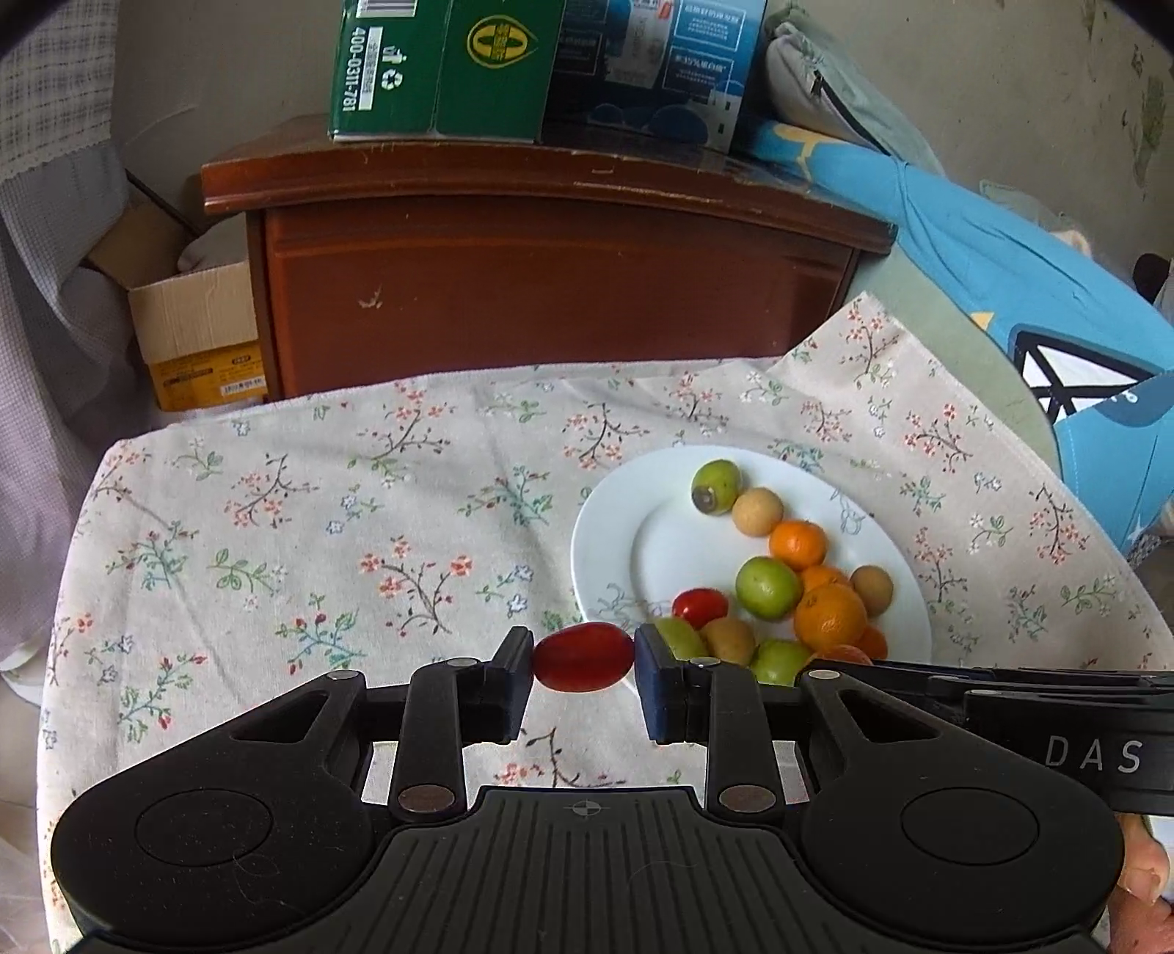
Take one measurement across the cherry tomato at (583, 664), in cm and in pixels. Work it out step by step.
True span: about 1.9 cm
Endpoints: (583, 623), (583, 693)
Apparent span = 693 - 623 = 70 px
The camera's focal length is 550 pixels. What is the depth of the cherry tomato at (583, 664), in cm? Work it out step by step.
Depth = focal length * true span / apparent span = 550 * 1.9 / 70 = 14.9 cm
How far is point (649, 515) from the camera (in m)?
0.296
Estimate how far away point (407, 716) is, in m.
0.083
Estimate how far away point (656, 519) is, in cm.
29.6
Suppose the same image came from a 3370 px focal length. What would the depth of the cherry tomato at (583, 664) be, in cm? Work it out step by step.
Depth = focal length * true span / apparent span = 3370 * 1.9 / 70 = 91.5 cm
